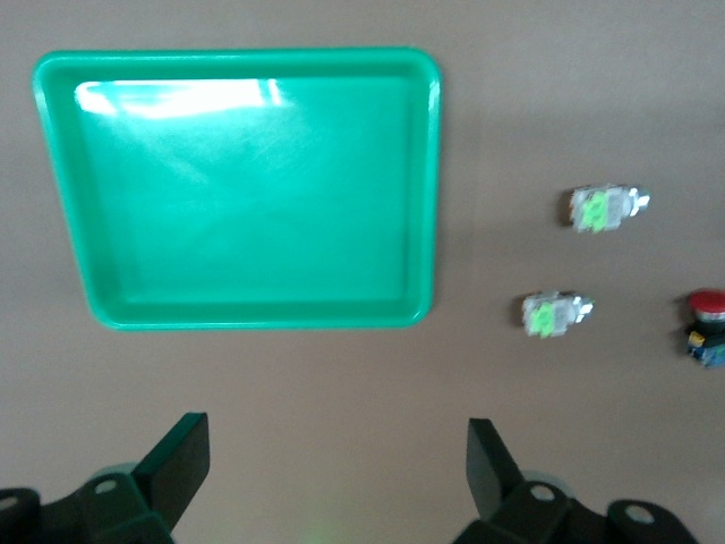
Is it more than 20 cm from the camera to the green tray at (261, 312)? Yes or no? yes
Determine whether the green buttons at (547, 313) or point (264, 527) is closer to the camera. I'd say the green buttons at (547, 313).
